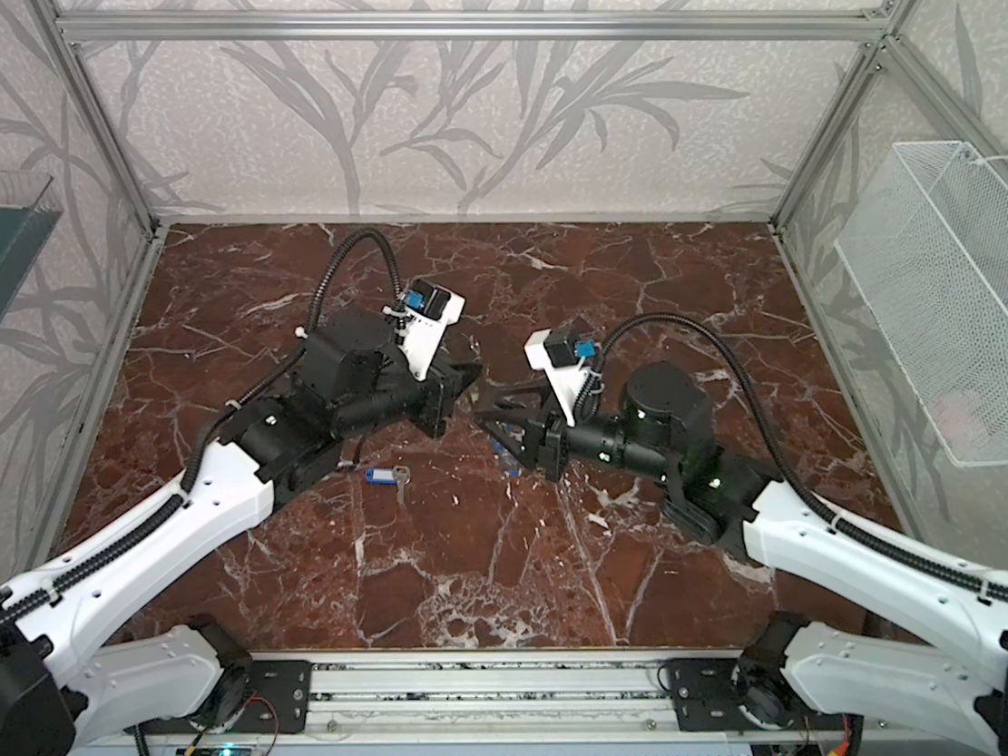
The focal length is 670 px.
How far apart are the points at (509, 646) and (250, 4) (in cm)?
92.0
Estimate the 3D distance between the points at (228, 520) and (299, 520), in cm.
40.1
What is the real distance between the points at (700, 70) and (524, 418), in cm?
70.3
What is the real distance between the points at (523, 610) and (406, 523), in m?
0.180
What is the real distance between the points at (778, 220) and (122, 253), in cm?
122.4
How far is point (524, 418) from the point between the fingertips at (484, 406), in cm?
7.5
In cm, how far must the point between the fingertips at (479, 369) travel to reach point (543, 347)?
11.8
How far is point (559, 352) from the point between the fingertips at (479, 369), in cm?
13.0
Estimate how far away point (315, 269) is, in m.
1.176
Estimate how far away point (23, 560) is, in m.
0.899
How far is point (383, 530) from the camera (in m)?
0.875
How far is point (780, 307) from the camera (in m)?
1.139
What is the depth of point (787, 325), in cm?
110.0
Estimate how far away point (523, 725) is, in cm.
74.1
